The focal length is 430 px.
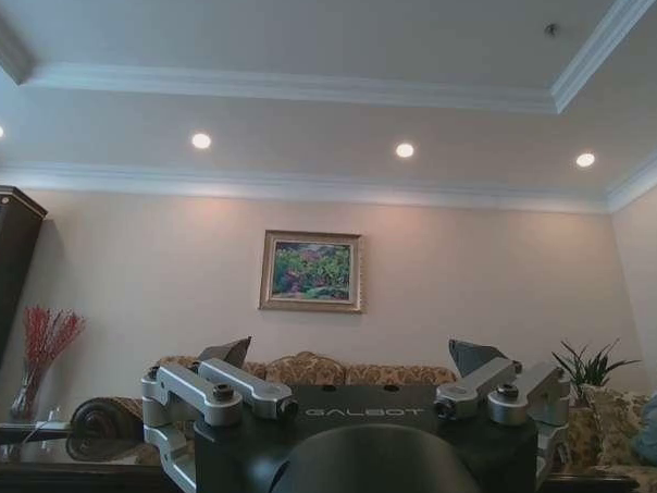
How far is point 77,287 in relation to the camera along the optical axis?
305.3 centimetres

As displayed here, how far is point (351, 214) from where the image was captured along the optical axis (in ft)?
11.076

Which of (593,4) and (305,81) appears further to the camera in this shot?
(305,81)

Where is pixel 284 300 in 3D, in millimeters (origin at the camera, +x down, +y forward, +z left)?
(395, 3088, 316)

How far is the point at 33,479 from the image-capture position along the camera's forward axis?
0.868 m

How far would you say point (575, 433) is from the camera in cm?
169.5

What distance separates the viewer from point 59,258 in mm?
3124

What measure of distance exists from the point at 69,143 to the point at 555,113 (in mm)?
3356

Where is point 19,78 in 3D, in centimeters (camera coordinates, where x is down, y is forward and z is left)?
(-99.8, 251.8, 184.0)

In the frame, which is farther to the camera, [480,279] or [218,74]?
[480,279]

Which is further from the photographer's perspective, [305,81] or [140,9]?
[305,81]

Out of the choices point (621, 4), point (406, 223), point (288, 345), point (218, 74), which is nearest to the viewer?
point (621, 4)

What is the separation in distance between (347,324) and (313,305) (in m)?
0.280

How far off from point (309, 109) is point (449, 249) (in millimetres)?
1514

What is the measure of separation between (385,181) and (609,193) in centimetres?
187.7

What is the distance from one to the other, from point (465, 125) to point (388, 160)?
2.035 ft

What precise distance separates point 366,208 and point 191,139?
55.19 inches

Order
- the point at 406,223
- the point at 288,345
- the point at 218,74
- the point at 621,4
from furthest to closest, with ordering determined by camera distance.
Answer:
the point at 406,223
the point at 288,345
the point at 218,74
the point at 621,4

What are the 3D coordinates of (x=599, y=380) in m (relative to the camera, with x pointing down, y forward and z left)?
(0.849, 2.656, -1.721)

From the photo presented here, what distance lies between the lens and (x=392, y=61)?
2458 millimetres

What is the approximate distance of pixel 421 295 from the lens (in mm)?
3156

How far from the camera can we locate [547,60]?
241.3cm

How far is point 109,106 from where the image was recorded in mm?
2720
